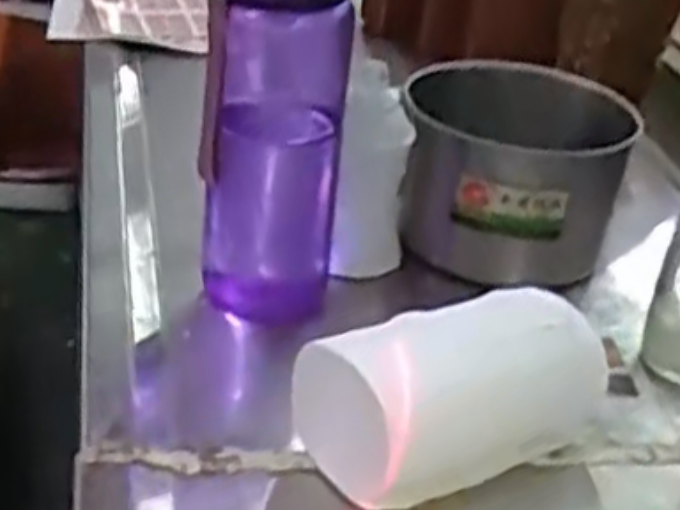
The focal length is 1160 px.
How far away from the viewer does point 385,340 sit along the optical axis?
51.7 centimetres

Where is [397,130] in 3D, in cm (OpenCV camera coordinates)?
(3.1, -6.8, 64.0)

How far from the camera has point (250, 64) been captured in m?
0.598

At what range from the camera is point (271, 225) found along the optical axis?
2.119 ft

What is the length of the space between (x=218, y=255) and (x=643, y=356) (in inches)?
9.52

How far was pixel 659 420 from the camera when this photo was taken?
61.9 centimetres

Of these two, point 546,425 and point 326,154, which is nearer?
point 546,425

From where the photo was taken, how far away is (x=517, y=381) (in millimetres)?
540

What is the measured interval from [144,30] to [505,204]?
493 mm

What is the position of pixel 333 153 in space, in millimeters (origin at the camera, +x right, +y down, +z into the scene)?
(-3, -55, 628)

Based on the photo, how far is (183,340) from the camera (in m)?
0.626

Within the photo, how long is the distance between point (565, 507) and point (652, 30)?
431 mm

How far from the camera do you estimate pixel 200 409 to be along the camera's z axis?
65.3 cm

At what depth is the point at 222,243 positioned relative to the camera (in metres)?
0.654

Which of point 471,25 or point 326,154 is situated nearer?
point 326,154

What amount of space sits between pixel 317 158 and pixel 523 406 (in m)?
0.176

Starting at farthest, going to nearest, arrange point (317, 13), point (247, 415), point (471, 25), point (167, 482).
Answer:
point (471, 25), point (247, 415), point (317, 13), point (167, 482)

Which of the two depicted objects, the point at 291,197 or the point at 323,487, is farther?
the point at 291,197

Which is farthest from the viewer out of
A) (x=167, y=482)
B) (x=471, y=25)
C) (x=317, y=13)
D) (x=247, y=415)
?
(x=471, y=25)

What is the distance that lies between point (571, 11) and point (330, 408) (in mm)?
507

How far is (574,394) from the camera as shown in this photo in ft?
1.808

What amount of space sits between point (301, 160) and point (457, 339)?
143 mm

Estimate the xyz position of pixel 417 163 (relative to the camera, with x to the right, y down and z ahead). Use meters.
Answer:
(0.045, -0.054, 0.692)
